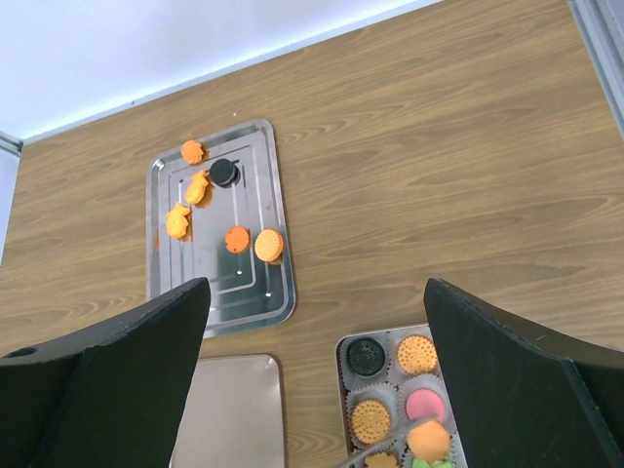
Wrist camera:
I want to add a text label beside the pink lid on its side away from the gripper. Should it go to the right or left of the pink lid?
right
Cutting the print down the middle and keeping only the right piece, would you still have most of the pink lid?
yes
